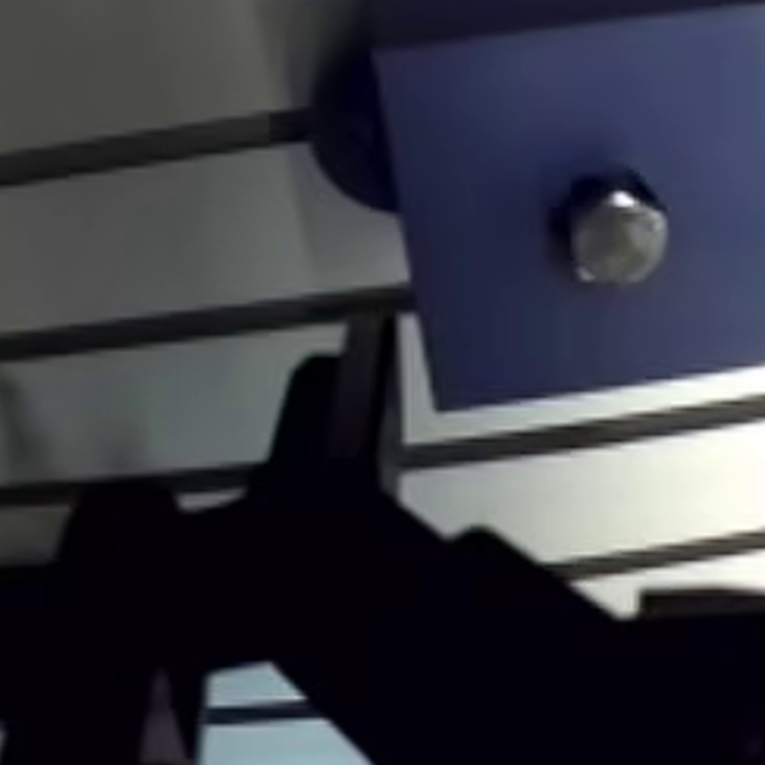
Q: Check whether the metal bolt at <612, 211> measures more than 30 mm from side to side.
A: No.
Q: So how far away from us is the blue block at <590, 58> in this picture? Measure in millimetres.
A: 204 mm.
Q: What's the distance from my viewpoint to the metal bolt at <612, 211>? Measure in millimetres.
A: 209 mm.
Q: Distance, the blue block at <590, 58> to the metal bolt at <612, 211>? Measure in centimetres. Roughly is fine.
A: 3 cm.
